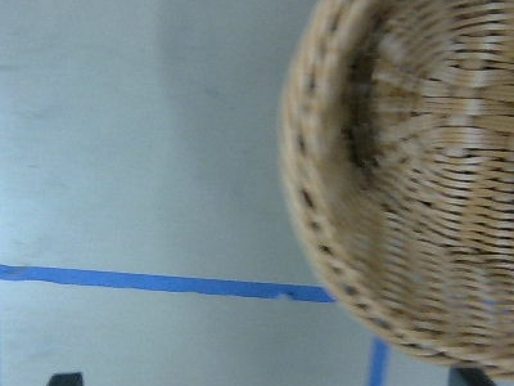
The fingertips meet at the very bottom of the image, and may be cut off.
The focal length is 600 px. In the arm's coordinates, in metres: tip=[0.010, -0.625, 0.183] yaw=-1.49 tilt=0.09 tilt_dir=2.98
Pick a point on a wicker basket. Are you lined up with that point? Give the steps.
Wicker basket: pixel (463, 46)
Where the gripper would land: (247, 206)
Offset right in the picture ≈ 0.111 m
Offset up in the picture ≈ 0.085 m
Picture right, in the arm's axes = (cos(yaw), sin(yaw)) = (cos(-1.49), sin(-1.49)) = (0.081, -0.997)
Picture up, in the arm's axes = (-sin(yaw), cos(yaw)) = (0.997, 0.081)
Move = offset right · picture right + offset up · picture up = 0.111 · (0.081, -0.997) + 0.085 · (0.997, 0.081) = (0.094, -0.104) m
New position = tip + move = (0.010, -0.625) + (0.094, -0.104) = (0.104, -0.729) m
Length of the move = √(0.094² + (-0.104)²) = 0.140 m
Lined up (within 0.02 m)? 0.140 ≥ 0.02, so no
